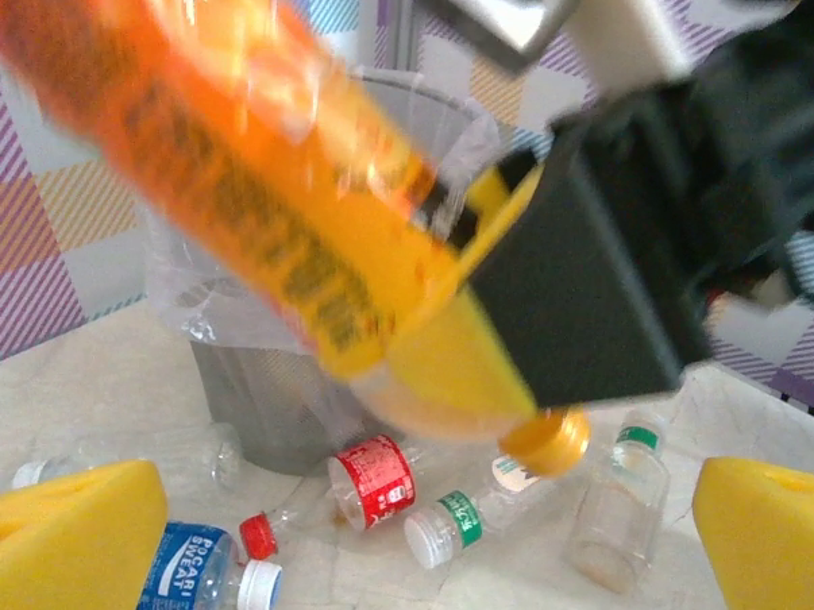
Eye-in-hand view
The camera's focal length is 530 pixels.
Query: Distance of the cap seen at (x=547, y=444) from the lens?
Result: 0.175m
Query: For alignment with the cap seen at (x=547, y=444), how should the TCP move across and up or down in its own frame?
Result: right by 0.040m, down by 0.051m
